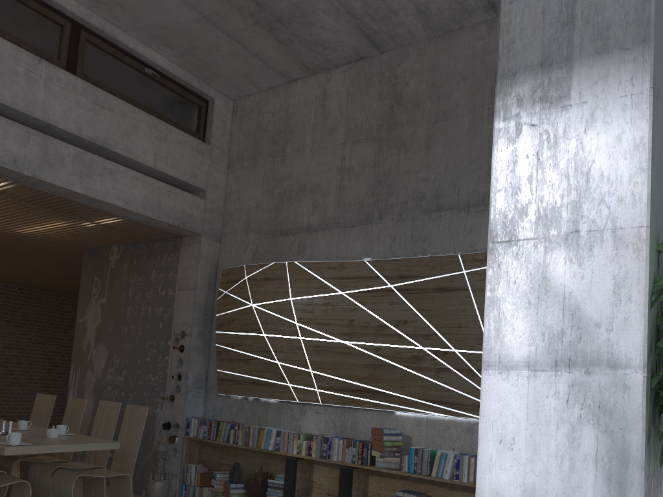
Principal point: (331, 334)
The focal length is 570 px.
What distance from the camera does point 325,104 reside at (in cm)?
650

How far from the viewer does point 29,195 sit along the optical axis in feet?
19.3

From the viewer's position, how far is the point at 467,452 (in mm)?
5079

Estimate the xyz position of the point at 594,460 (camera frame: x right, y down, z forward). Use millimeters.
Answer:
(648, 312, 1399)

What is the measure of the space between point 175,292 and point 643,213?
6.34m

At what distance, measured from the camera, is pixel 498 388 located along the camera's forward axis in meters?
1.56

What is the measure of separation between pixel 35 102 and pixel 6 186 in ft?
2.93

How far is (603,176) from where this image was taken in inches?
57.6

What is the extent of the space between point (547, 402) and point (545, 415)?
0.11 feet

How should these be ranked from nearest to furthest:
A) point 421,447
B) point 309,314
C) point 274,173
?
point 421,447 < point 309,314 < point 274,173

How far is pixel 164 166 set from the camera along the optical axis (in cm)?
651

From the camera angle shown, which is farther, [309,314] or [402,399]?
[309,314]

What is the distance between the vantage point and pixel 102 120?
19.3 feet

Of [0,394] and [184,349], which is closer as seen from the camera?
[184,349]

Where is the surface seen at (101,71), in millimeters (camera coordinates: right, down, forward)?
(-2417, -2765, 5978)

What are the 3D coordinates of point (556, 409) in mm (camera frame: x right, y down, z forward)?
(580, 196, 1464)

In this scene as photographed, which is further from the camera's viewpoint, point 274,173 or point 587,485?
point 274,173

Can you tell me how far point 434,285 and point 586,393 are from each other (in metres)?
4.05

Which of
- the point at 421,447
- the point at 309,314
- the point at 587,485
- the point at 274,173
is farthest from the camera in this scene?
the point at 274,173

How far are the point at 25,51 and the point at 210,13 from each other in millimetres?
1767

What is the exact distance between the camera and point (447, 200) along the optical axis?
5.48 meters

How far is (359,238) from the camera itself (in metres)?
6.02

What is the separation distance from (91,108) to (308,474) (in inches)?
172
